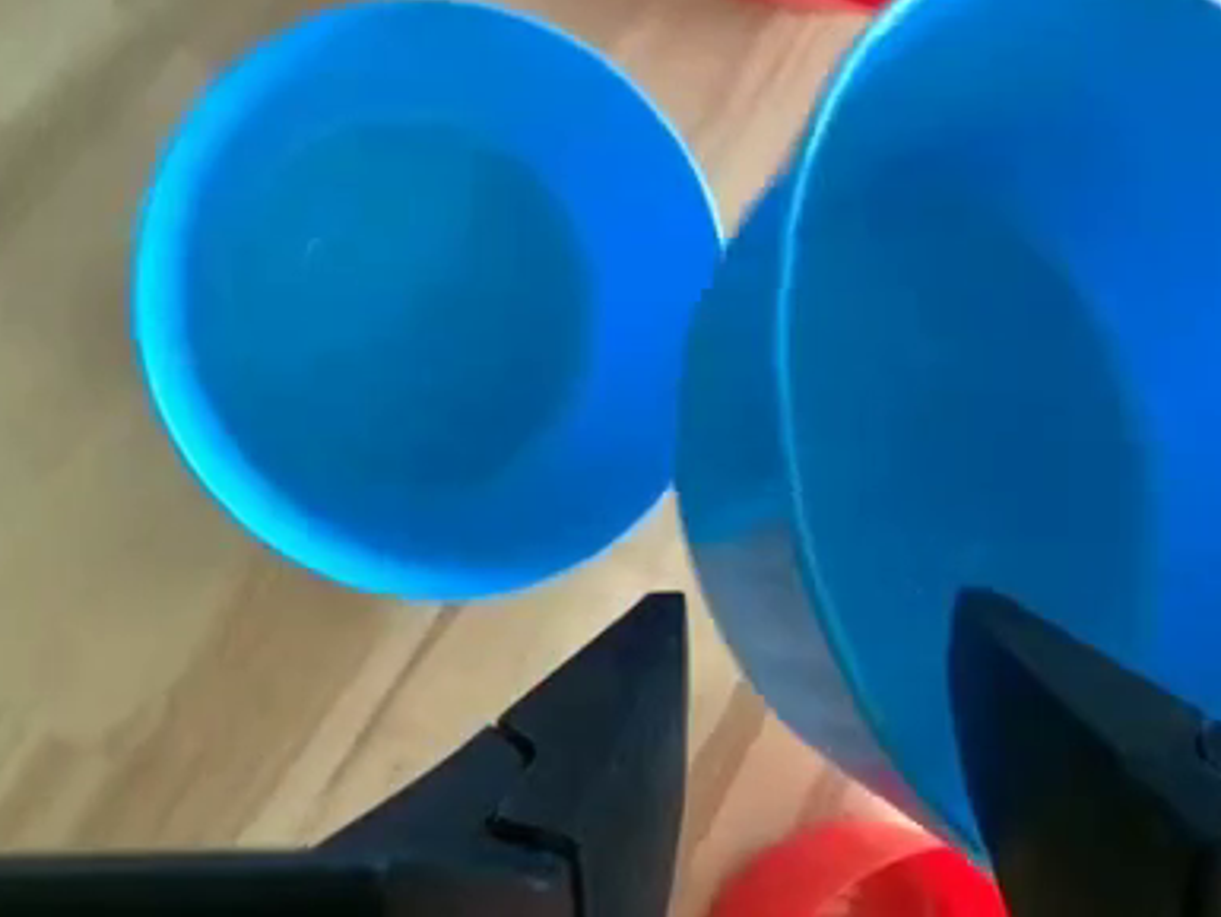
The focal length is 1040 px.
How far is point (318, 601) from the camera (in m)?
0.246
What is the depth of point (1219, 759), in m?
0.070
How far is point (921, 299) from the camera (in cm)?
16.3
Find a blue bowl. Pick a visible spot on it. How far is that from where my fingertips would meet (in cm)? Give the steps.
Where the fingertips would meet: at (831, 634), depth ≈ 10.9 cm
Blue bowl: at (429, 236), depth ≈ 24.4 cm
Ahead = object depth - fingertip depth = 24.4 - 10.9 = 13.5 cm
Right of the fingertips ≈ -8.2 cm
Down from the fingertips ≈ -7.1 cm
Total distance = √(ahead² + right² + down²) = √(13.5² + (-8.2)² + (-7.1)²) = 17.3 cm
